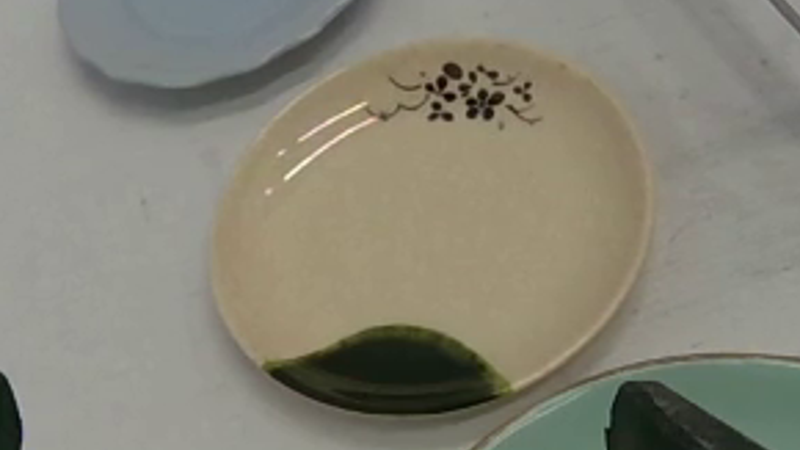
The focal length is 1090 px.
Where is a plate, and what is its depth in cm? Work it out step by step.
Position in the image: (431, 230)
Edges: (221, 313), (639, 146)
Apparent span = sqrt((639 - 221)^2 + (313 - 146)^2) = 450 px
Physical span: about 15.0 cm
Distance from the camera = focal length * physical span / apparent span = 1090 * 15.0 / 450 = 36.3 cm
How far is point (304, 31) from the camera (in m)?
0.429
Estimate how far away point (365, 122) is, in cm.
40.6
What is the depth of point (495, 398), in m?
0.328
